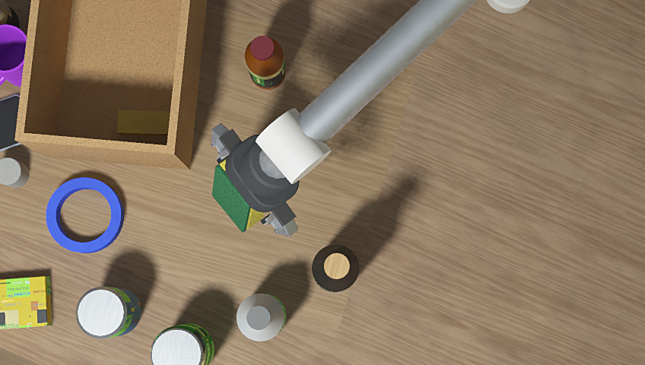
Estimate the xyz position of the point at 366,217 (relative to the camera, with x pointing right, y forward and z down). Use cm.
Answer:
(6.2, 154.1, 4.9)

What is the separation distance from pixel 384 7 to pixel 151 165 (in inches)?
15.67

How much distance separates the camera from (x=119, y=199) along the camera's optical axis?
1527 millimetres

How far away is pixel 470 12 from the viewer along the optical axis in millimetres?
1572

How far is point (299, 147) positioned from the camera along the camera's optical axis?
1.094 m

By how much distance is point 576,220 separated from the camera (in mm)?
1542

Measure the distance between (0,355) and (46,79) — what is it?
94.9cm

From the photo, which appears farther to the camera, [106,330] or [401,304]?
[401,304]

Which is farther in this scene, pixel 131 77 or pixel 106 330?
pixel 131 77

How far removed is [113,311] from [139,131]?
0.261 meters

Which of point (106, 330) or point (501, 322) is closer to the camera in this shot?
point (106, 330)

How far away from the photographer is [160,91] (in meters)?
1.555

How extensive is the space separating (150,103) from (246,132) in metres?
0.140

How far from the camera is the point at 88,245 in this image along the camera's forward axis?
151.1cm

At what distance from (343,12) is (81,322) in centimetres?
56.4

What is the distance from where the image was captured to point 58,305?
5.009 ft

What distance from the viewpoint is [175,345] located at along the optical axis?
1.389 meters

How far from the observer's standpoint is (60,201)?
152.2 centimetres

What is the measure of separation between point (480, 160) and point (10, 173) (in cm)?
64.8

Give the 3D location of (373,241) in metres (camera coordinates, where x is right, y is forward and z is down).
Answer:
(0.071, 1.538, 0.082)

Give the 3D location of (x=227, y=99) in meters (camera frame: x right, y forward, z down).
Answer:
(-0.135, 1.557, -0.117)
